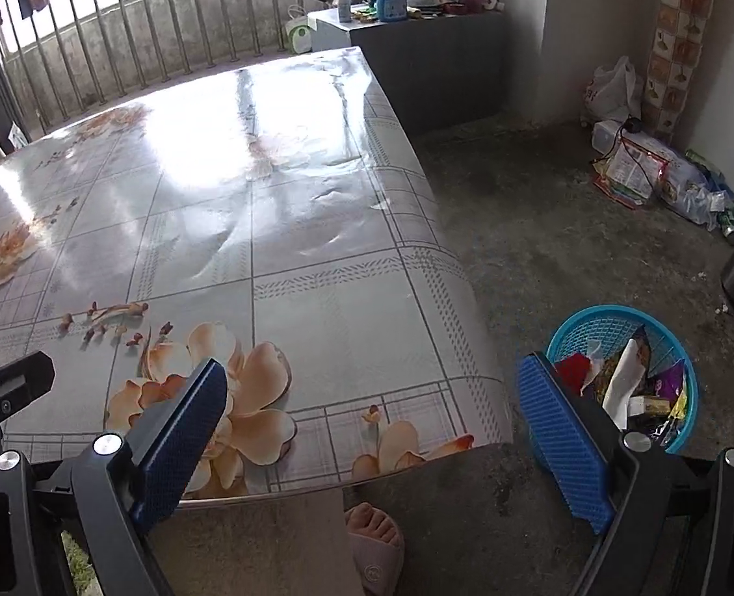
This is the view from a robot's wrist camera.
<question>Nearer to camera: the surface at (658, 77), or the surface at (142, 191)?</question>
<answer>the surface at (142, 191)</answer>
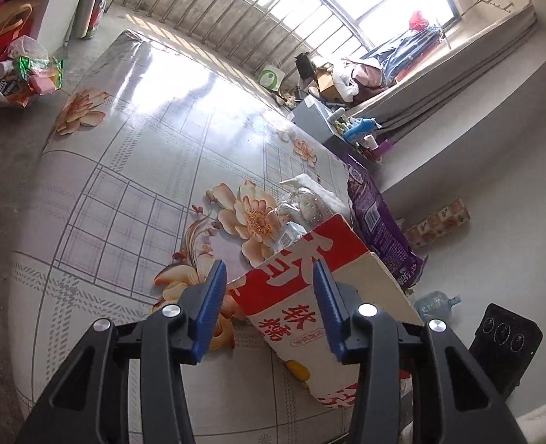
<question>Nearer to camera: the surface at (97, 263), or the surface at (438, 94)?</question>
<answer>the surface at (97, 263)</answer>
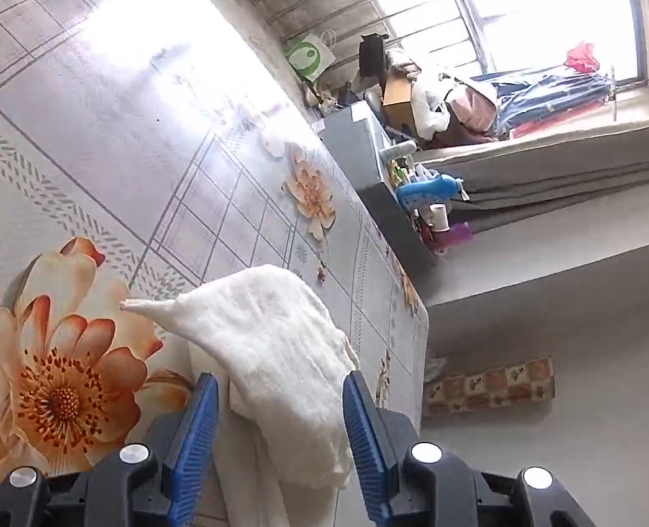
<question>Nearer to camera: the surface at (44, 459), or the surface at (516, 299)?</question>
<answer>the surface at (44, 459)</answer>
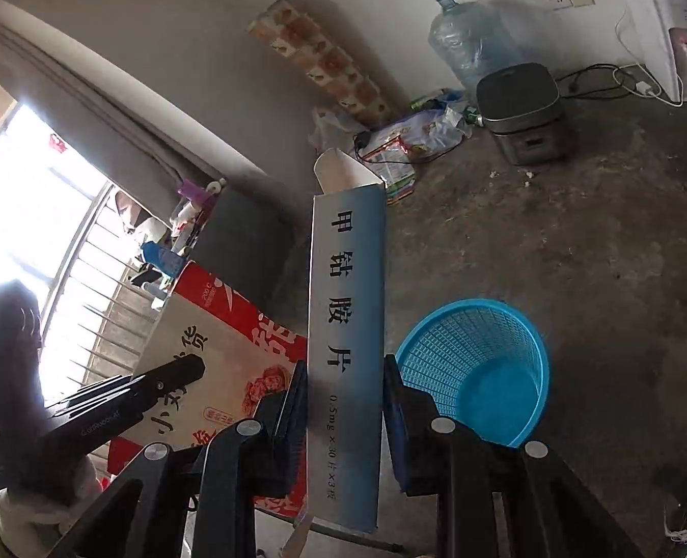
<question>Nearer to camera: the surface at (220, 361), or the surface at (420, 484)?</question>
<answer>the surface at (420, 484)</answer>
